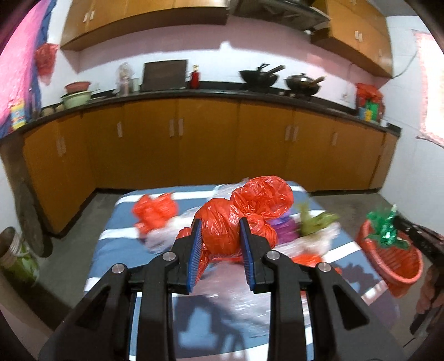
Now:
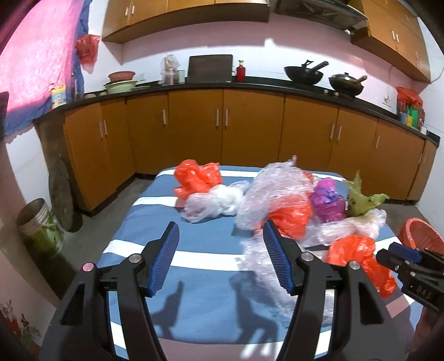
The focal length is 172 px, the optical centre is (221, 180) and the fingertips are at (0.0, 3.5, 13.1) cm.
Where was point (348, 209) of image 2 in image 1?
[299, 229]
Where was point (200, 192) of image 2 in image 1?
[158, 228]
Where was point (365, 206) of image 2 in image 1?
[314, 228]
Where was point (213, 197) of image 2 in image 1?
[171, 230]
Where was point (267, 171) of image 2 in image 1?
[219, 196]
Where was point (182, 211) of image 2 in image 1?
[145, 243]
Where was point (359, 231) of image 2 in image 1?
[309, 251]
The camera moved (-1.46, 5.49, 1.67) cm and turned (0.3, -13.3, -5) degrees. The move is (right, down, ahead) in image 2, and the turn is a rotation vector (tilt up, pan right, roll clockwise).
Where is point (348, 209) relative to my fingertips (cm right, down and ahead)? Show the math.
Match in image 1: (299, 229)
Lens distortion: significant, but it mostly cancels in the depth
Without the rotation = (299, 229) rotated by (-0.3, 13.3, 5) degrees = (348, 247)
Disparity in y = 247 - 209 = 38 px
Pixels from centre = 247 - 180 = 67 px
Depth = (focal length * move down - pixels from centre * move ahead) / disparity = (172 * 5.49 - 67 * 1.67) / 38 = (944.28 - 111.89) / 38 = 832.39 / 38 = 21.9 cm
Right of the camera ~ 20.5 cm
Down from the camera ~ 4.7 cm
Offset = (right, down, depth) - fingertips = (20.5, 4.7, 21.9) - (0.0, 3.5, 13.1) = (20.5, 1.2, 8.8) cm
Between the fingers? no
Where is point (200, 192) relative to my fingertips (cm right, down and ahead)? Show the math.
Match in image 1: (158, 228)
Lens distortion: too large to triangulate
Estimated depth ~ 26.4 cm
Right of the camera = (x - centre x) * depth / focal length = (200 - 221) * 26.4 / 172 = -3.2 cm
Down from the camera = (y - centre y) * depth / focal length = (192 - 180) * 26.4 / 172 = 1.8 cm
Offset = (right, down, depth) - fingertips = (-3.2, 1.8, 26.4) - (0.0, 3.5, 13.1) = (-3.2, -1.7, 13.3) cm
Between the fingers? no
